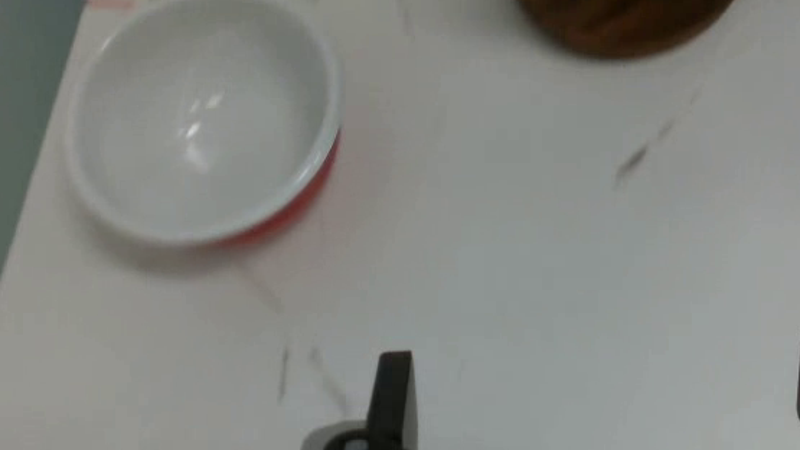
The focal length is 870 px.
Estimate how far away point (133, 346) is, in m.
0.467
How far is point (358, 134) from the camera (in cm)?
49.4
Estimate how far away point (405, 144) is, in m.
0.489
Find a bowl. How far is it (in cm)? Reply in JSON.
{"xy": [203, 114], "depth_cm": 49.8}
